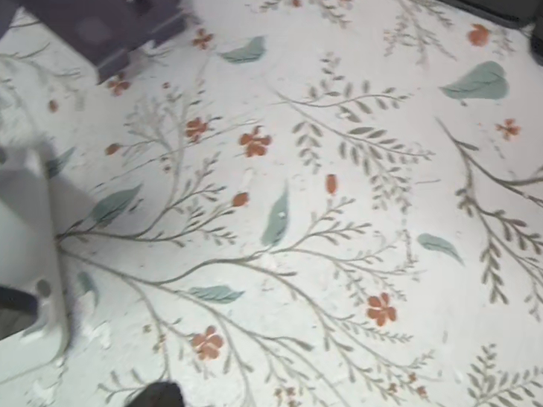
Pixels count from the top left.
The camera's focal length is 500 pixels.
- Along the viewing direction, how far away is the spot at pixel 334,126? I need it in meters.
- 0.260 metres
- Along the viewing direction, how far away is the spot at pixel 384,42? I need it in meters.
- 0.254 metres
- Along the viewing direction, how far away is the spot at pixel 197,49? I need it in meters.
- 0.298 metres
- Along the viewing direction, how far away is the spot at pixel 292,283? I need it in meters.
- 0.260 metres
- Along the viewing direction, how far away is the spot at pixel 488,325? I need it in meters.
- 0.220 metres
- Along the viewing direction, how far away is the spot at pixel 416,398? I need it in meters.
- 0.231 metres
